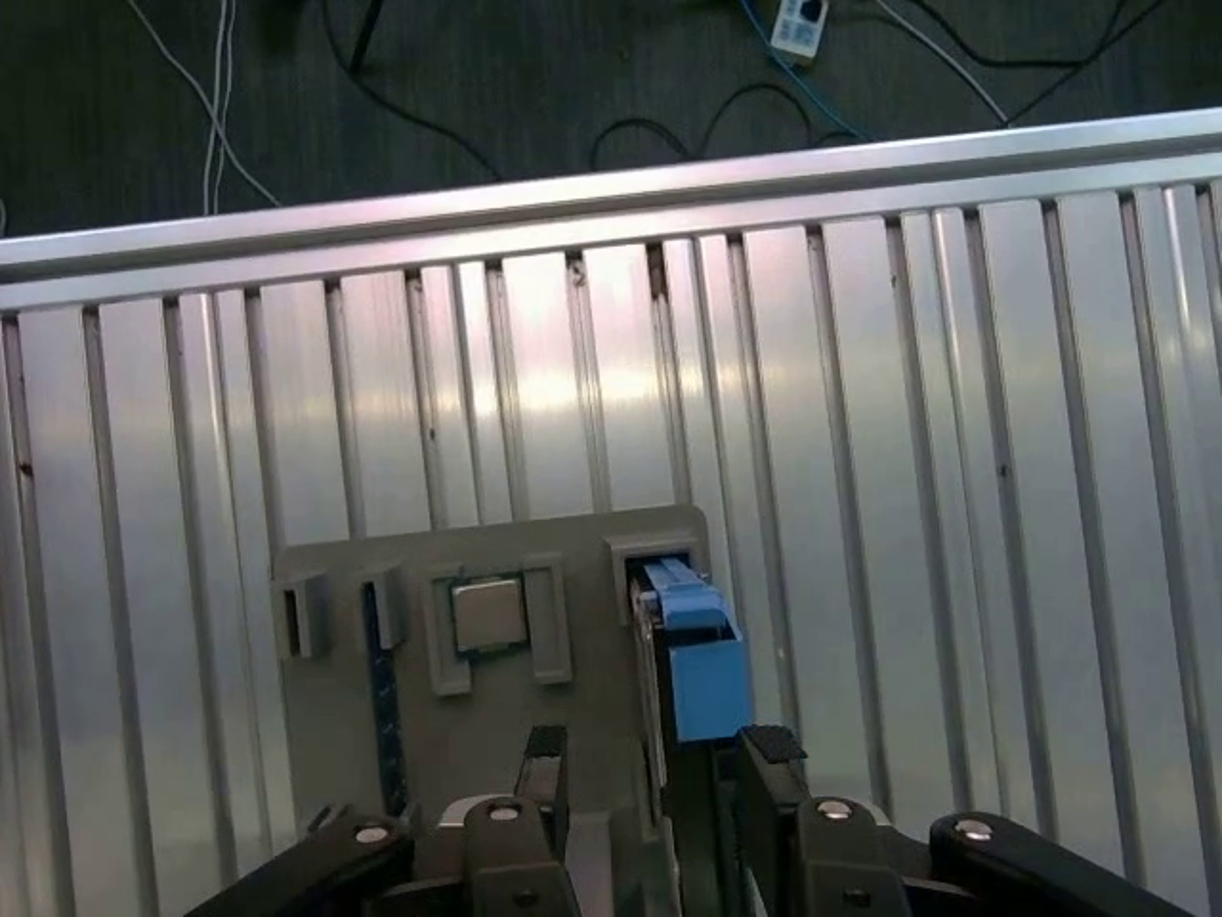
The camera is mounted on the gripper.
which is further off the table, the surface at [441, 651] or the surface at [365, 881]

The surface at [365, 881]

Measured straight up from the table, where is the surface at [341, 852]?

10.5 in

